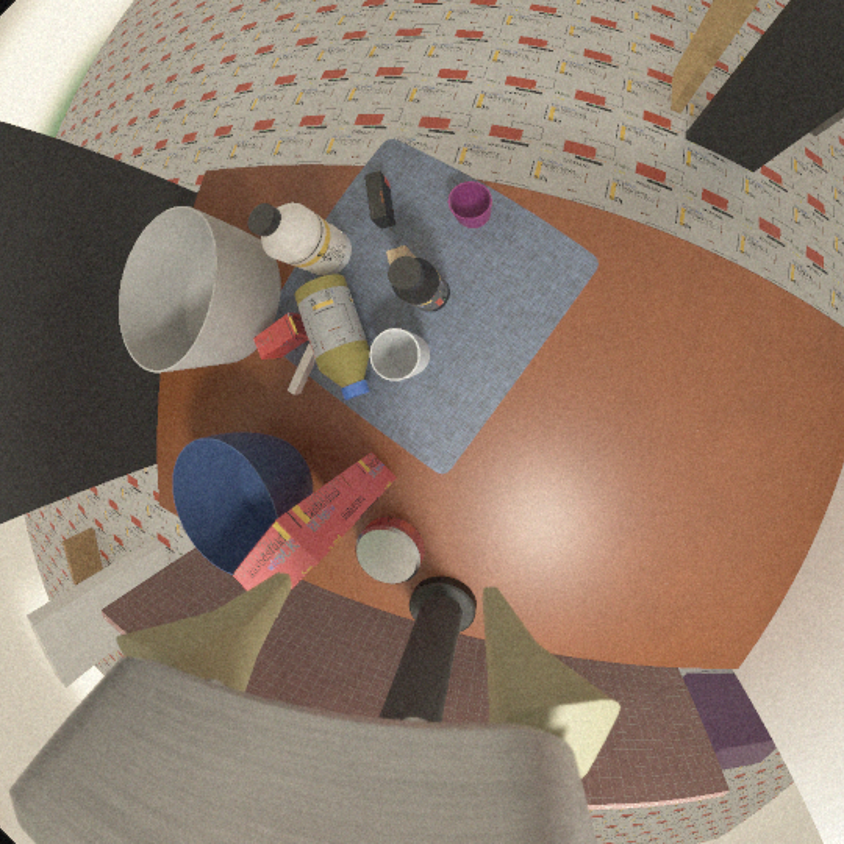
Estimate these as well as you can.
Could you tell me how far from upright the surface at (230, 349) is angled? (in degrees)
3°
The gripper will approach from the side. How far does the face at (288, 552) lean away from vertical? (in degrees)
90°
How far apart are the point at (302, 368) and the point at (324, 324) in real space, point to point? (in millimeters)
85mm
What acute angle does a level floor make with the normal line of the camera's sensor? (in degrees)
74°
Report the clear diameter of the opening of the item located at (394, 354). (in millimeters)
49mm
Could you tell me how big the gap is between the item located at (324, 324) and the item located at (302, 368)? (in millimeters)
9mm
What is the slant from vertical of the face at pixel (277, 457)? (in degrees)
9°
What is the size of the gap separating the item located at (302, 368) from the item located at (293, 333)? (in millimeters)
9mm
